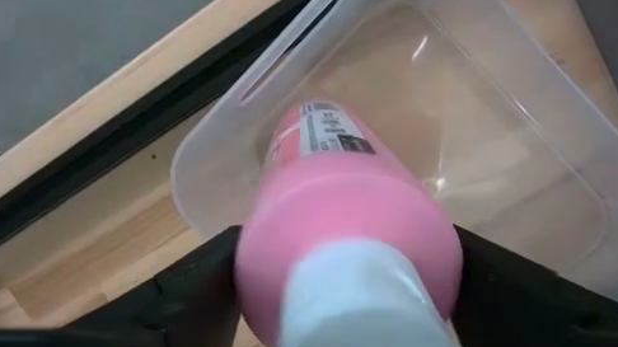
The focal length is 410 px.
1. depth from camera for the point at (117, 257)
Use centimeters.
I'd say 25.0 cm.
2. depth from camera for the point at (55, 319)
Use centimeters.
I'd say 26.3 cm.
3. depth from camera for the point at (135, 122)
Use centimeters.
I'd say 22.4 cm.
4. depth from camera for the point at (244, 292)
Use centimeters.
I'd say 8.5 cm.
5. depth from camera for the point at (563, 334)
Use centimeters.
I'd say 6.1 cm.
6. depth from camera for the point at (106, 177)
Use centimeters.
I'd say 24.3 cm.
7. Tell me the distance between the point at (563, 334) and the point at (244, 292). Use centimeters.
Straight line: 5.6 cm.
